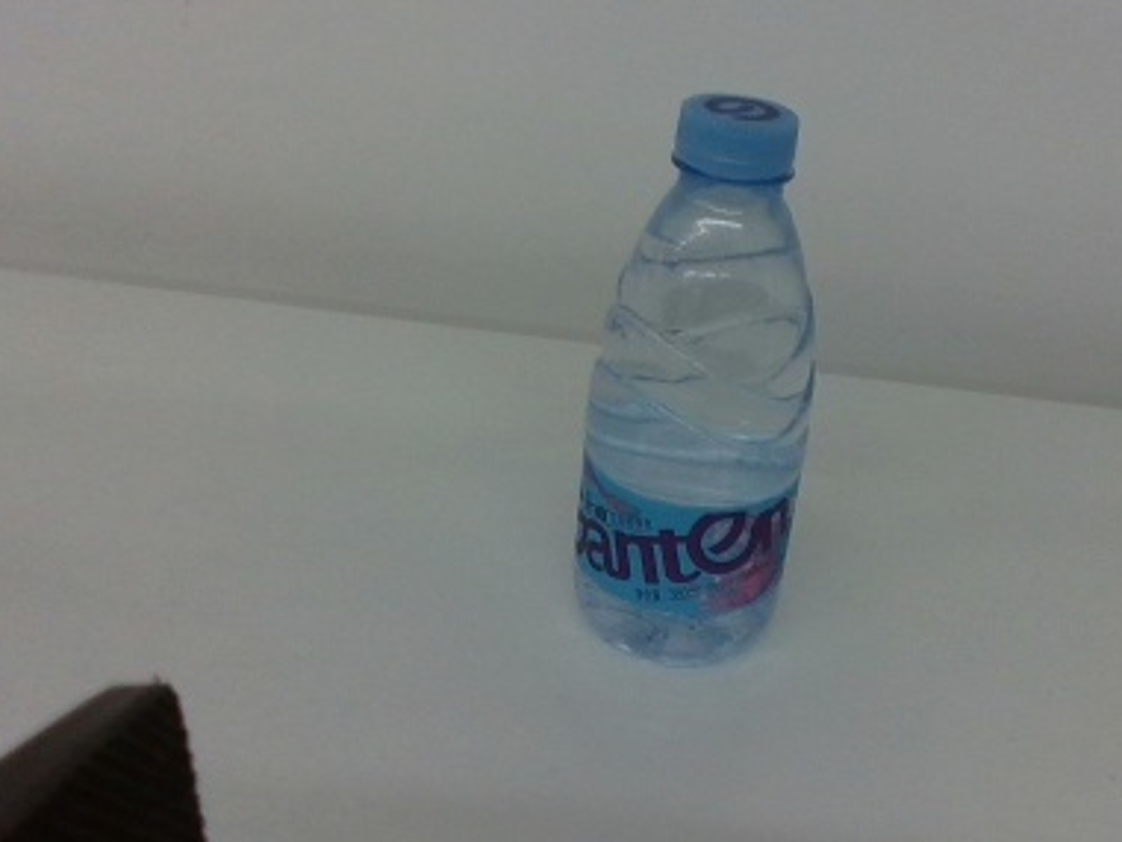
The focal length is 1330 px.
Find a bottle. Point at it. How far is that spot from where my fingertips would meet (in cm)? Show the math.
Where the fingertips would meet: pixel (725, 801), depth ≈ 11.9 cm
Bottle: pixel (702, 387), depth ≈ 34.6 cm
Ahead = object depth − fingertip depth = 34.6 − 11.9 = 22.7 cm
Right of the fingertips ≈ 0.8 cm
Down from the fingertips ≈ -4.6 cm
Total distance = √(ahead² + right² + down²) = √(22.7² + 0.8² + (-4.6)²) = 23.2 cm
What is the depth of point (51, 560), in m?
0.415
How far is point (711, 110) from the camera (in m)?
0.328
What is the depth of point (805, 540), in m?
0.485
